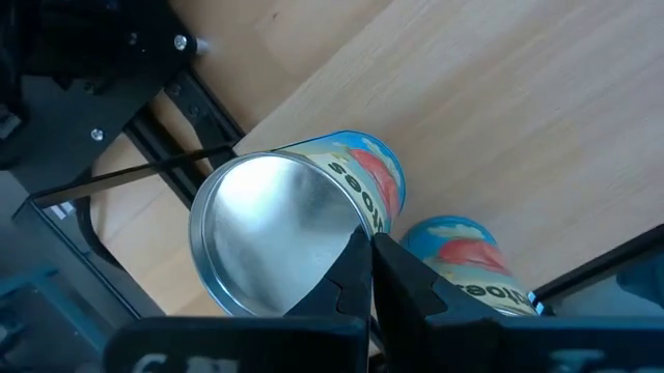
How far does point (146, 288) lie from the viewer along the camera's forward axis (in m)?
0.345

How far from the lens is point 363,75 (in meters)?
0.203

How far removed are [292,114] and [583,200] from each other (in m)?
0.182

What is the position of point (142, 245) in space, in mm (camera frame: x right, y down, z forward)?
(-191, 55, 332)

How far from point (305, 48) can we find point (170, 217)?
0.648 ft

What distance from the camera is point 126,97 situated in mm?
255

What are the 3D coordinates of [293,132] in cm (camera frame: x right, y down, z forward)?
(-2.7, -3.8, 22.1)

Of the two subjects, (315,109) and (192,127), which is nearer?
(315,109)

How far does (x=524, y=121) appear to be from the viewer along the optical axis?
0.189m

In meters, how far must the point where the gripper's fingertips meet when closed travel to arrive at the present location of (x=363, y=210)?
0.013

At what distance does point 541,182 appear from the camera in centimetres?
19.5

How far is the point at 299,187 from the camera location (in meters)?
0.126

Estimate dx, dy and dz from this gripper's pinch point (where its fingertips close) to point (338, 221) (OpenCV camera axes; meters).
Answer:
(-0.009, -0.007, 0.017)

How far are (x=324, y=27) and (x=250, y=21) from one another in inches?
2.31

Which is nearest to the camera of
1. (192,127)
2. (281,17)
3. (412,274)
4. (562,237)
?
(412,274)

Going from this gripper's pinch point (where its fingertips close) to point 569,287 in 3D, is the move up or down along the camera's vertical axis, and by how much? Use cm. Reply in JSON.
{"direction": "down", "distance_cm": 4.8}

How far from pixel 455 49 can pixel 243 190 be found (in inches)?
5.64

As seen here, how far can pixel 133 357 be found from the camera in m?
0.037

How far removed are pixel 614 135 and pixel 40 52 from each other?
32.3 cm

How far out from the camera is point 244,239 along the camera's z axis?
0.133m

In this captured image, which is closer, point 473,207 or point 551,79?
point 551,79

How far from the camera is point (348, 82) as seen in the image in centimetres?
20.6

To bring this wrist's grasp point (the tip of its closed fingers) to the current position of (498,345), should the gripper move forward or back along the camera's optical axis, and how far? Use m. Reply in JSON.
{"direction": "back", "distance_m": 0.074}

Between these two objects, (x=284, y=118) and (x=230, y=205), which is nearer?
(x=230, y=205)

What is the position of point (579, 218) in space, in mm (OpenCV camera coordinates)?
(144, 17, 196)

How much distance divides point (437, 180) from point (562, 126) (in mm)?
74

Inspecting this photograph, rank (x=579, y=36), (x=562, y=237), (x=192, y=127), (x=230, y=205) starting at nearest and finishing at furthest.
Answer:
1. (x=230, y=205)
2. (x=579, y=36)
3. (x=562, y=237)
4. (x=192, y=127)
